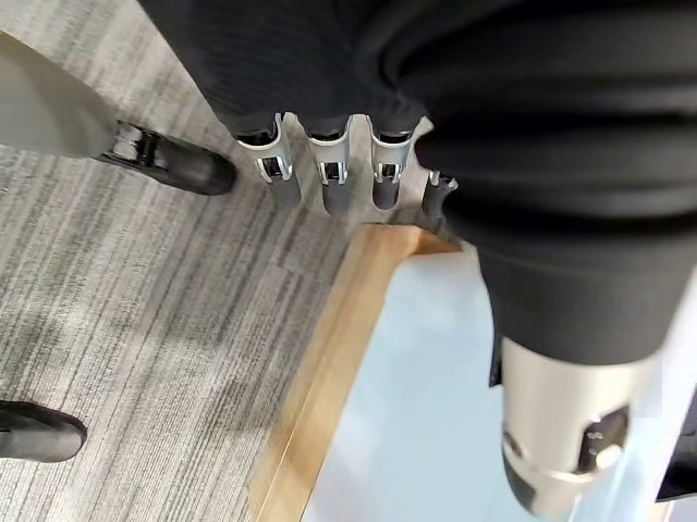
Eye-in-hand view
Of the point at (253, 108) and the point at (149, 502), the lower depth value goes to the point at (253, 108).
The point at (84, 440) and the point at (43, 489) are 0.091 meters apart.
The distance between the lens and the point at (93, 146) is 0.391 meters.
